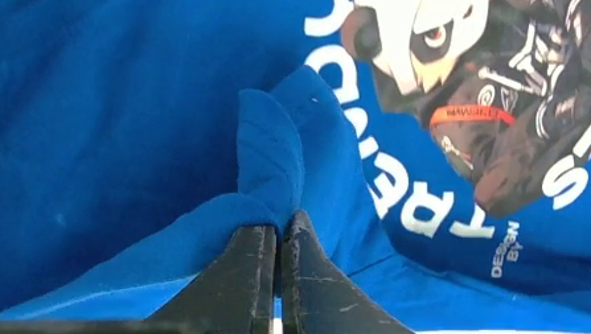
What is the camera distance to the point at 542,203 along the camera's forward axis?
341 millimetres

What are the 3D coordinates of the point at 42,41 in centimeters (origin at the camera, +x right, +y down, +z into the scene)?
(-10.2, -5.1, 22.6)

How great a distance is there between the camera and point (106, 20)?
0.234 metres

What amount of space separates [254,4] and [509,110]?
0.503ft

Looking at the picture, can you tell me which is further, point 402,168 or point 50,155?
point 402,168

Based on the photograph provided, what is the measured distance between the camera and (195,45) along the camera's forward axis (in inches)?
9.79

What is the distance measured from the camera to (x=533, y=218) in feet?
1.123

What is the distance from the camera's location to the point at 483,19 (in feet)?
0.952

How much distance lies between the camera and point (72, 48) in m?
0.232

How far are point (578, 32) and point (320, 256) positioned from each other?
0.871 ft

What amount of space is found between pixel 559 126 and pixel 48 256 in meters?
0.277

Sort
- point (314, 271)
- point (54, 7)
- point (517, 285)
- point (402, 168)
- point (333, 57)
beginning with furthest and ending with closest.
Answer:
point (517, 285), point (402, 168), point (333, 57), point (54, 7), point (314, 271)

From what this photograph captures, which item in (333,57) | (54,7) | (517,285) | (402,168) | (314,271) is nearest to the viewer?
(314,271)

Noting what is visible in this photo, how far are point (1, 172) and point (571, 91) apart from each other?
29.4cm

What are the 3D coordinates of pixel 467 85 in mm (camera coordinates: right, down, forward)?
(89, -43, 300)

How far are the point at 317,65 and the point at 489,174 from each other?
4.81 inches

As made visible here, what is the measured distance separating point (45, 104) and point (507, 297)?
264 millimetres

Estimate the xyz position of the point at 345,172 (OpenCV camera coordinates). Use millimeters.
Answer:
(22, 2, 249)

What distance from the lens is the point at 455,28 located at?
287 mm

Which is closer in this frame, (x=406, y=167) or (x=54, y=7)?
(x=54, y=7)

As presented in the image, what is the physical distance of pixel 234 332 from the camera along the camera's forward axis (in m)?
0.074

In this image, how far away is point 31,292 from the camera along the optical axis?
9.82 inches

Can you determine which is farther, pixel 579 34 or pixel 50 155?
pixel 579 34
